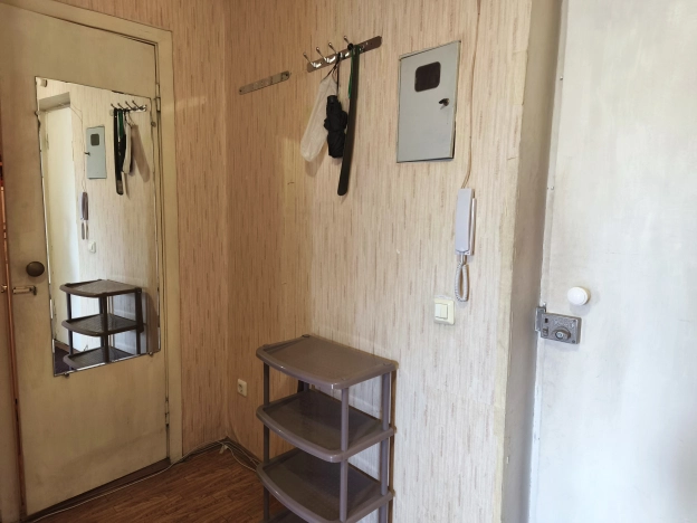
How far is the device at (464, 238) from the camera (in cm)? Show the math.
Opposite edges: (466, 187), (461, 302)
Real span ≈ 34.1 cm
Apparent span = √((466 − 461)² + (302 − 187)²) = 115 px
Focal length ≈ 460 px
Depth = focal length × real span ÷ apparent span = 460 × 34.1 ÷ 115 = 136.4 cm
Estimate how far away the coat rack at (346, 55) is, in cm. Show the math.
Opposite edges: (306, 64), (380, 35)
Real span ≈ 29.2 cm
Apparent span = √((380 − 306)² + (64 − 35)²) = 79 px
Depth = focal length × real span ÷ apparent span = 460 × 29.2 ÷ 79 = 170.0 cm
